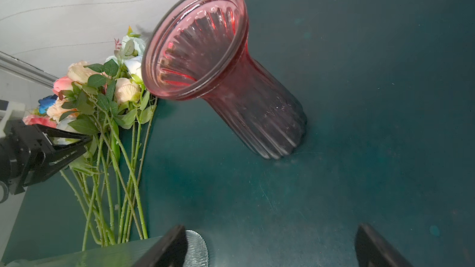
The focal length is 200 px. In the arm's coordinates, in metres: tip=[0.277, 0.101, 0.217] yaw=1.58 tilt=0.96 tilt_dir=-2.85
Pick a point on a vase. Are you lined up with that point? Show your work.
Vase: pixel (198, 61)
Spot straight below the gripper: (326, 229)
Offset right in the image ≈ -0.084 m
Offset up in the image ≈ 0.145 m
Image right, in the arm's axes = (cos(yaw), sin(yaw)) = (cos(1.58), sin(1.58)) = (-0.009, 1.000)
Image up, in the arm's axes = (-sin(yaw), cos(yaw)) = (-1.000, -0.009)
Move = offset right × image right + offset up × image up = -0.084 × (-0.009, 1.000) + 0.145 × (-1.000, -0.009) = (-0.144, -0.085) m
New position = tip + move = (0.277, 0.101) + (-0.144, -0.085) = (0.133, 0.016) m
Distance to move = √((-0.144)² + (-0.085)²) = 0.167 m
Lined up (within 0.02 m)? 0.167 ≥ 0.02, so no
